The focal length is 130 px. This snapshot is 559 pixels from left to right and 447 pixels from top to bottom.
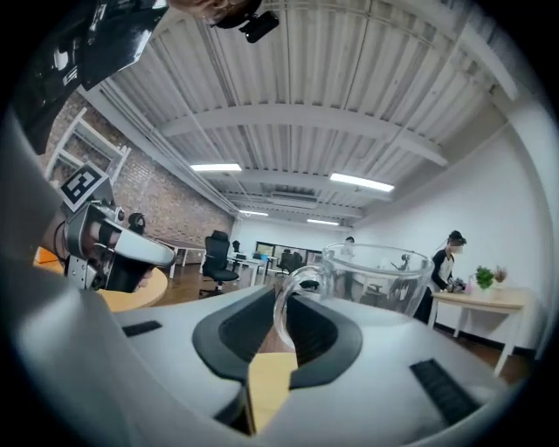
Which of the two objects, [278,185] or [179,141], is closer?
[179,141]

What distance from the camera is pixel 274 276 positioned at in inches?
189.45

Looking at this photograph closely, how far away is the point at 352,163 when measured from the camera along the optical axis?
2341mm

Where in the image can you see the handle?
[284,306]

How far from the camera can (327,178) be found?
9.587ft

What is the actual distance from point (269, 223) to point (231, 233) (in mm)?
1736

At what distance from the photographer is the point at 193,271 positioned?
10.201ft

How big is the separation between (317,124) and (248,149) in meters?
1.558

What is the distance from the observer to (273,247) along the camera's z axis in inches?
193.55

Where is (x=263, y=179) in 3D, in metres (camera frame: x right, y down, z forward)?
(-0.365, -0.971, 3.061)

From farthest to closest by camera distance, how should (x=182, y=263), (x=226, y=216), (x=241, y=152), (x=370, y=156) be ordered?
(x=226, y=216) > (x=182, y=263) > (x=241, y=152) > (x=370, y=156)

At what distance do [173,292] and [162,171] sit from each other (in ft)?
8.259

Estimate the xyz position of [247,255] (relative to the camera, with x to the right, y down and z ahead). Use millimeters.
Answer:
(-652, 744, 2685)

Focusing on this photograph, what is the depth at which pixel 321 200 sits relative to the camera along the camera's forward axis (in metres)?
4.318

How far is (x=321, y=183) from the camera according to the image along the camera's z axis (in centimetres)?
292.0

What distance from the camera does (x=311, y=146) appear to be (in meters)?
2.152

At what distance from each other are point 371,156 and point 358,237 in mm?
3277

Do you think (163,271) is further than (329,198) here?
No
